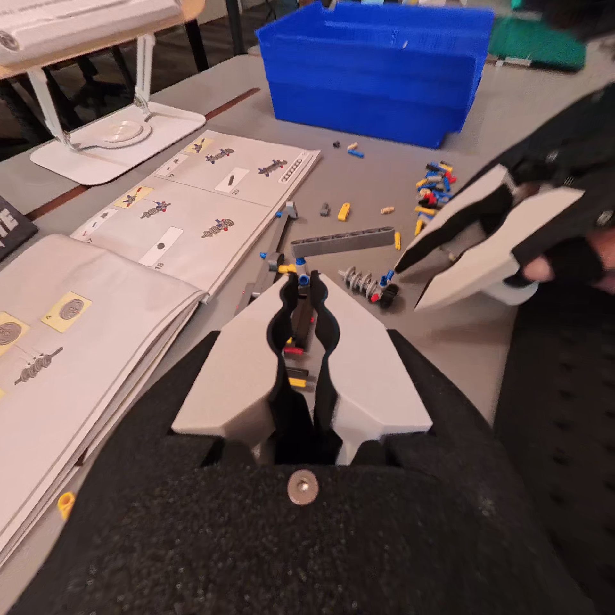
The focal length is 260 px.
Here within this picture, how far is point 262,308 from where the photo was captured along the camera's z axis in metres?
0.108

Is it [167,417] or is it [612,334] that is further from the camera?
[612,334]

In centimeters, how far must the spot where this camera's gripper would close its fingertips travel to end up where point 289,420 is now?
9.7

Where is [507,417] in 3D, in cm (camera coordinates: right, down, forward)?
(12.8, 7.0, 16.5)

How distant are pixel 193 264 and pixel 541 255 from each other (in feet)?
0.880

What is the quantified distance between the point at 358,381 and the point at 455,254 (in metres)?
0.196

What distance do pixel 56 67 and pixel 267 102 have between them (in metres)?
2.250

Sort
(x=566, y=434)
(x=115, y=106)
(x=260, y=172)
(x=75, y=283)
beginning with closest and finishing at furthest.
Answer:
(x=566, y=434) → (x=75, y=283) → (x=260, y=172) → (x=115, y=106)

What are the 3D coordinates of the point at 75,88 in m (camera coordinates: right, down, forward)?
(-1.742, -1.646, 1.936)

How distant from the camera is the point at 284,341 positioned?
10.3cm

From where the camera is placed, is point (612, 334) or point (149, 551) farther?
point (612, 334)

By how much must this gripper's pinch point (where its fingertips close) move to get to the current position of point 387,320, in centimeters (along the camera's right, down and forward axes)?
(6.8, 2.6, 6.7)

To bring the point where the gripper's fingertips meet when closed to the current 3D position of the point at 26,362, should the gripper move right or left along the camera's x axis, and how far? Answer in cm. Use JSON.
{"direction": "left", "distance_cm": 21.9}

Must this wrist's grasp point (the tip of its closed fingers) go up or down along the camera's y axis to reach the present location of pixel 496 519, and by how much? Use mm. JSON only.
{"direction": "down", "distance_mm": 54}

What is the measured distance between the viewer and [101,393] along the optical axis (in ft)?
0.583

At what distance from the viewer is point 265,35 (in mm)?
356

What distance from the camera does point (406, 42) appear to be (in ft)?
1.402

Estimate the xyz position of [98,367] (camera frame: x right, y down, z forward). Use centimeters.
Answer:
(-15.3, 4.4, 18.8)

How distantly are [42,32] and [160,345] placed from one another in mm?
306

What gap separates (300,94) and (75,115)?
182.7 cm

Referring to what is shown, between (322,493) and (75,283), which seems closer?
(322,493)

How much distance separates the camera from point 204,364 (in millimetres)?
81

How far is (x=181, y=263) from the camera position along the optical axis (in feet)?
0.835

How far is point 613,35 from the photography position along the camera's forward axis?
0.384 ft

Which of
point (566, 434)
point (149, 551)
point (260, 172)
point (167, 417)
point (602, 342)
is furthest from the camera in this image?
point (260, 172)

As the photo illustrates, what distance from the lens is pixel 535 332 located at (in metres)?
0.192

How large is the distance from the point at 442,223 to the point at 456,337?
0.302ft
